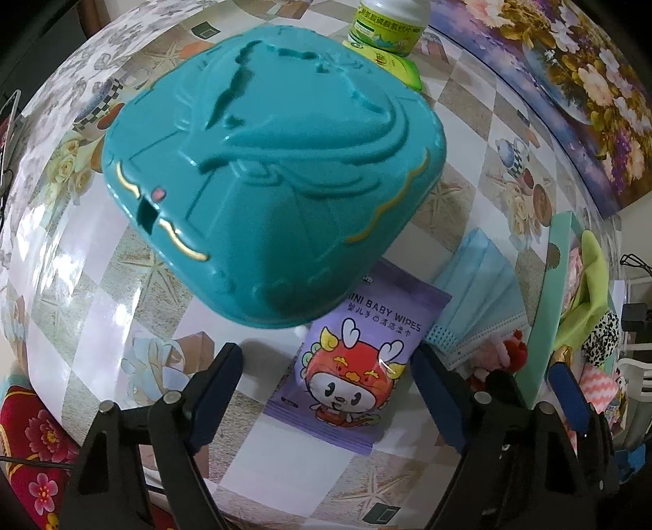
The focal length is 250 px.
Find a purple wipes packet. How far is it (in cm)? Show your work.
Pixel: (354, 354)
Opposite edges: (310, 328), (399, 377)
Span in the image = √((399 − 310)² + (377 − 328)²) = 102 px
Physical span ≈ 4.8 cm
Depth = focal length × physical span / span in the image = 250 × 4.8 / 102 = 11.8 cm
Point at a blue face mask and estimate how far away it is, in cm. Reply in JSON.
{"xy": [485, 306], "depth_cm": 12.5}
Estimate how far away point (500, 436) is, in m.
0.050
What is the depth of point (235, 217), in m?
0.042
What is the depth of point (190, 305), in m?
0.117
